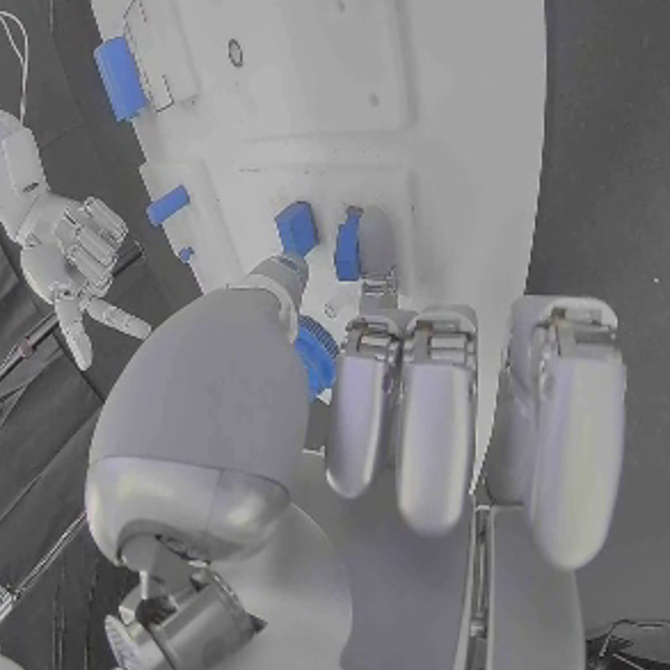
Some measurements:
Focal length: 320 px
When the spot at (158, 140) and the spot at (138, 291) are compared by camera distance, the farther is the spot at (138, 291).
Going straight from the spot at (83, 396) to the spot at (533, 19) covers 134.2 cm.
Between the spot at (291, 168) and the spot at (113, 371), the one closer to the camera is the spot at (291, 168).
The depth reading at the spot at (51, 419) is 83.1 cm.
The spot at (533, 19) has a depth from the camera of 6.2 cm.
